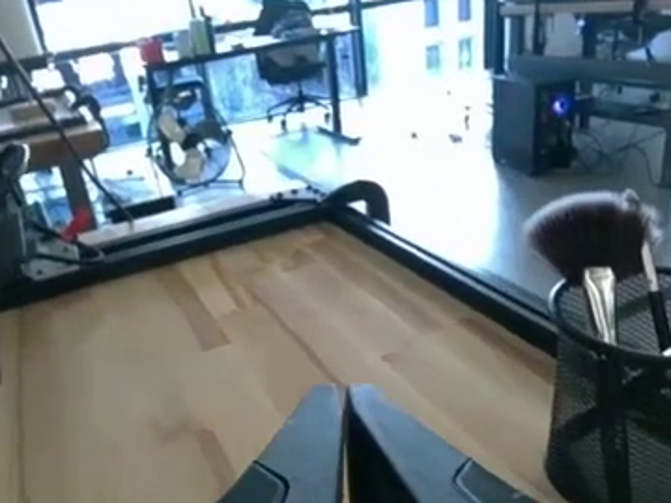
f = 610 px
**please estimate depth for the fluffy-headed brush at pixel [589, 230]
(A) 0.303 m
(B) 0.181 m
(C) 0.506 m**
A

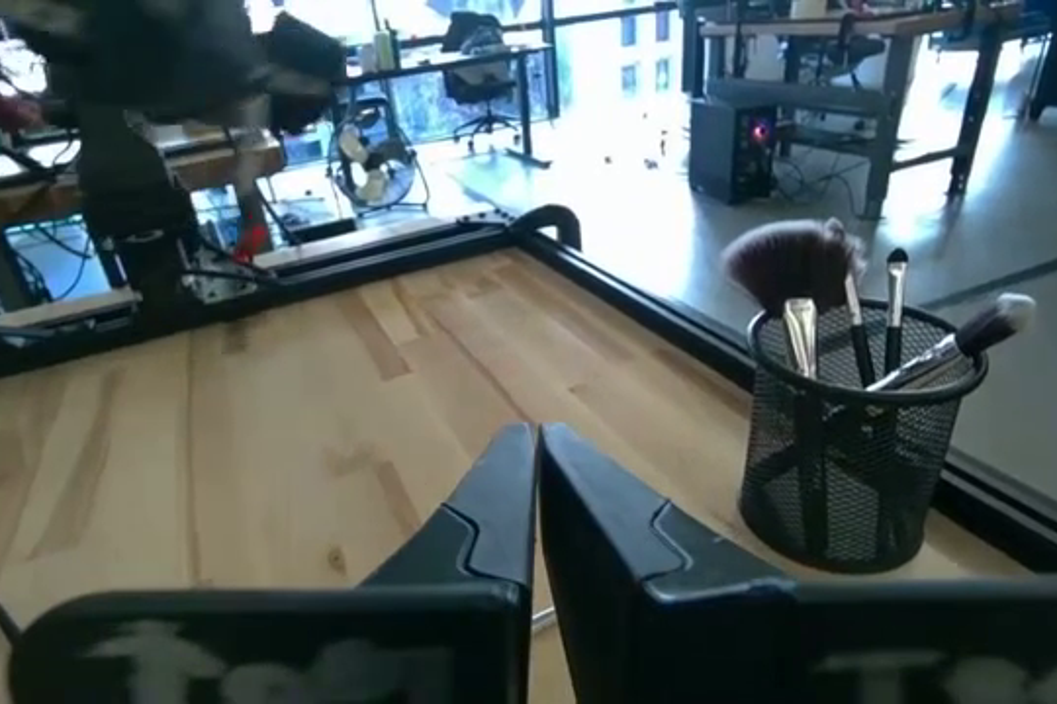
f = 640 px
**please estimate depth for the fluffy-headed brush at pixel [793, 257]
(A) 1.260 m
(B) 0.148 m
(C) 0.617 m
(D) 0.302 m**
D

